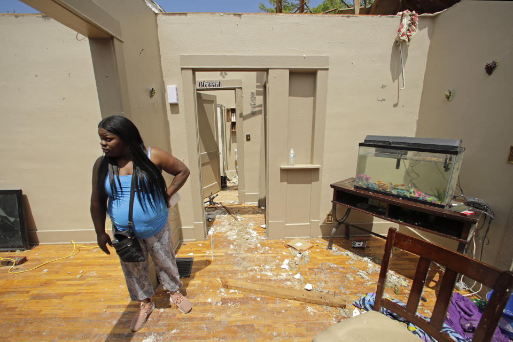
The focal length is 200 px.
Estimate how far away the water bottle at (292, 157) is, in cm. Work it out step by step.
Endpoints: (292, 148), (291, 166)
Physical span ≈ 28.2 cm
Span in pixels = √((292 - 291)² + (166 - 148)²) = 18 px
Distance = focal length · physical span / span in pixels = 200 · 28.2 / 18 = 313.3 cm
